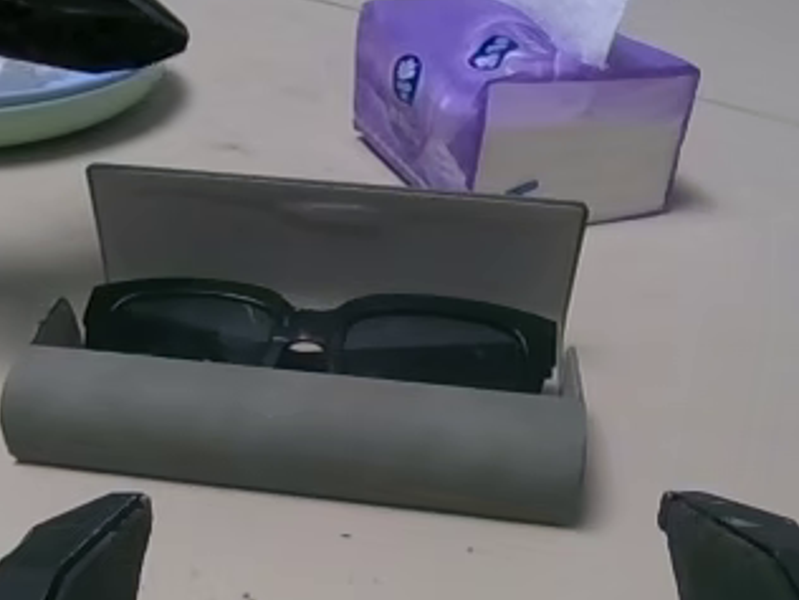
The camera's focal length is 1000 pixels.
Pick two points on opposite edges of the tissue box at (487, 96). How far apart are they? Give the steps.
True span ≈ 14.4 cm
Edge pixels: (357, 70), (684, 136)
Span in the image = √((684 - 357)² + (136 - 70)²) = 334 px
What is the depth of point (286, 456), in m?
0.260
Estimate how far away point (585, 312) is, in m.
0.347
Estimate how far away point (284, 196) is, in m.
0.306
